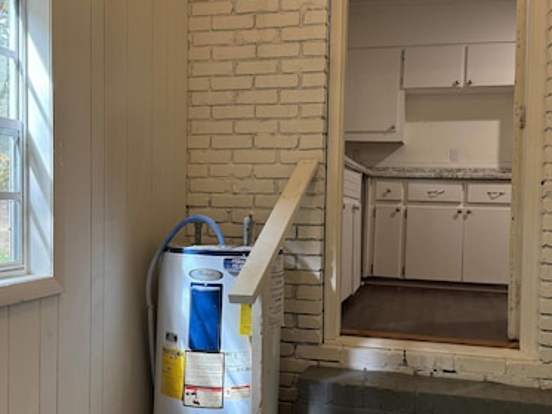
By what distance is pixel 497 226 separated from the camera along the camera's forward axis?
491 cm

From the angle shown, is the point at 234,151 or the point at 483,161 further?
the point at 483,161

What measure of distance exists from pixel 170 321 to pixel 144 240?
369mm

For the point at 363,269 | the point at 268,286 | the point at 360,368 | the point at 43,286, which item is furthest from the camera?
the point at 363,269

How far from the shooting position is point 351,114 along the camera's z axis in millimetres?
5243

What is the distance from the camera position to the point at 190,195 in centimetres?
283

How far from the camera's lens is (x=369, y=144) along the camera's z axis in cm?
547

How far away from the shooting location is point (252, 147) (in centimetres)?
276

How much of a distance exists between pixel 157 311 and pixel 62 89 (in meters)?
0.94

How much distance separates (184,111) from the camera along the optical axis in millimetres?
2791

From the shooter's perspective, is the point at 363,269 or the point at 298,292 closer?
the point at 298,292

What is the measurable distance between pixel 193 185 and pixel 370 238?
106 inches

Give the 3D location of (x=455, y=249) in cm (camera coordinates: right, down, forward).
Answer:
(153, 37, 499)

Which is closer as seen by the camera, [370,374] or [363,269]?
[370,374]

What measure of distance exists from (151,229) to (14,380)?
0.95 meters

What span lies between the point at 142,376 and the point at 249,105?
1.33m

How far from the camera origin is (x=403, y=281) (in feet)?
17.0

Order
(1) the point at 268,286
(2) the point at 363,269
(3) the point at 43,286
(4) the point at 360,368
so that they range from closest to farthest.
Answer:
(3) the point at 43,286, (1) the point at 268,286, (4) the point at 360,368, (2) the point at 363,269

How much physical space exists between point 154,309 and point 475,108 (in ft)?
13.1

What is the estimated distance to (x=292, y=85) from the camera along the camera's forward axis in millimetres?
2715

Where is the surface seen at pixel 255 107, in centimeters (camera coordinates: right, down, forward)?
(-10, -47, 276)

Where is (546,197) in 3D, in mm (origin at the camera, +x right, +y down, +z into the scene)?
(1130, -38, 2456)

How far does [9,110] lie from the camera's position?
1.70 metres
